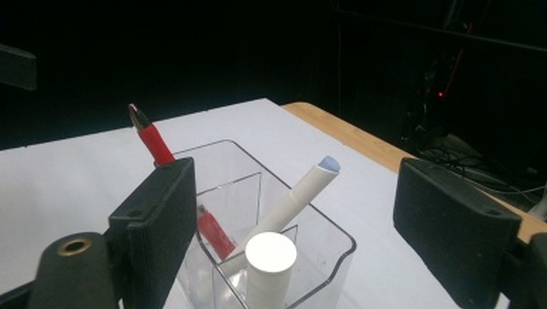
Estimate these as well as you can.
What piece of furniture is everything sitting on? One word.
table
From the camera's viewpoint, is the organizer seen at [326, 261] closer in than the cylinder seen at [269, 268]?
no
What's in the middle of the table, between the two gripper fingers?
a clear plastic organizer
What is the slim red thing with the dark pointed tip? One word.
pen
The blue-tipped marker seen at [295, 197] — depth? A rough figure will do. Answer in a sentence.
Along the camera's viewing axis, the blue-tipped marker seen at [295, 197] is 17 cm out.
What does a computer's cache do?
It keeps frequently used data close at hand so it can be accessed faster.
